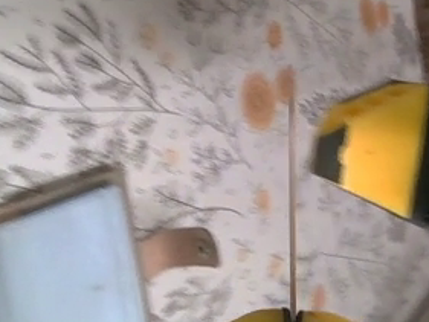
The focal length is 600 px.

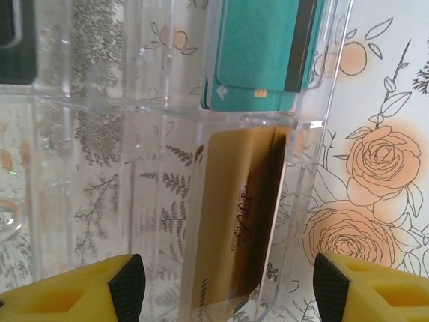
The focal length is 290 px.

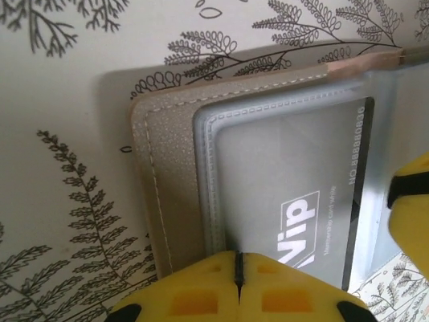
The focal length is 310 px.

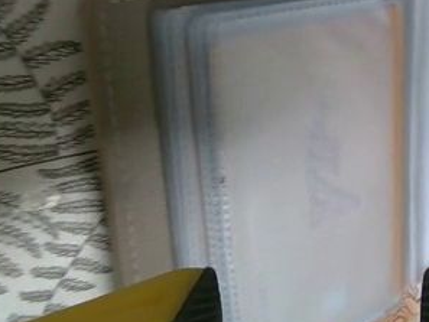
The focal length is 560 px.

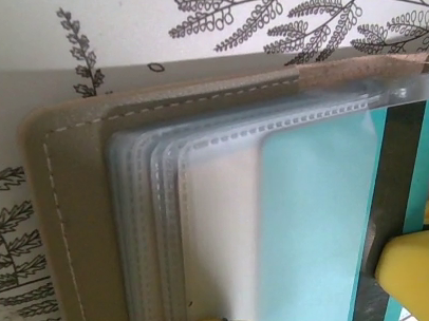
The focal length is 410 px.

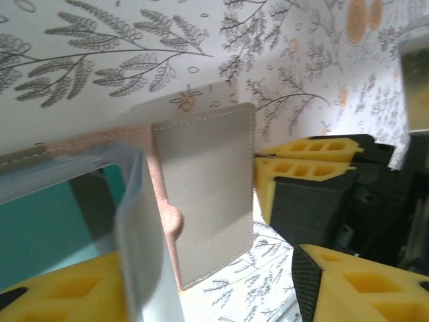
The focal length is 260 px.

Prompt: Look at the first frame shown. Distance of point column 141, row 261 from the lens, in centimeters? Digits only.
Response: 30.6

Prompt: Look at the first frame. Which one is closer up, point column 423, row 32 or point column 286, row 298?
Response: point column 286, row 298

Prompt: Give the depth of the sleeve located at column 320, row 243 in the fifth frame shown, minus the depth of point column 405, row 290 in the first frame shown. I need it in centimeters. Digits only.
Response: -49.7

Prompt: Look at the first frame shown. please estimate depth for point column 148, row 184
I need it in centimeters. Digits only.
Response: 32.3

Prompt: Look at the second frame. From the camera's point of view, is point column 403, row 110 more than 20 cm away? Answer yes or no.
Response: no

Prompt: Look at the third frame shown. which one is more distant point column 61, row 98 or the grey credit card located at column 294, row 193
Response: grey credit card located at column 294, row 193

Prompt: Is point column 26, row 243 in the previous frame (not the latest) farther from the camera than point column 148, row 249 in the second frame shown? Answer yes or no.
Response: no

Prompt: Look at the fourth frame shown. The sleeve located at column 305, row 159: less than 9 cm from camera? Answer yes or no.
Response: no

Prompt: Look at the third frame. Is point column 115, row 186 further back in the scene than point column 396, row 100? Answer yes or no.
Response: no

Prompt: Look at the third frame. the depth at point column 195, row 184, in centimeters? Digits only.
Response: 8.2

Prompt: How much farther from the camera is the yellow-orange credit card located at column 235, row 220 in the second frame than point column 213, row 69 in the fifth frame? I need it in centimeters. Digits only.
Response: 3.0

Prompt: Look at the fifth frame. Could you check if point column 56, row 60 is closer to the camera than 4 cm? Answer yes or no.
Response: no

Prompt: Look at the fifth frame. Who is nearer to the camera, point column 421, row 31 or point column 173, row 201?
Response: point column 173, row 201

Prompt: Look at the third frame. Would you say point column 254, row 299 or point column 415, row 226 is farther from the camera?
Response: point column 415, row 226

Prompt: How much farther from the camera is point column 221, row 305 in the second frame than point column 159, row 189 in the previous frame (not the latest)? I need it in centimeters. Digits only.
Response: 5.1

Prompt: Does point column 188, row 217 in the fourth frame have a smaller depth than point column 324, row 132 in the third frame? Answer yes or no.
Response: no

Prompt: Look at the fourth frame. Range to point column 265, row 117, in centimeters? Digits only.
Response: 12.4

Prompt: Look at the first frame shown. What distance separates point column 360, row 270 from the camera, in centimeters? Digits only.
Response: 51.8

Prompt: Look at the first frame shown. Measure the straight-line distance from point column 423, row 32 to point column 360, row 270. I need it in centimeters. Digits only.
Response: 35.8

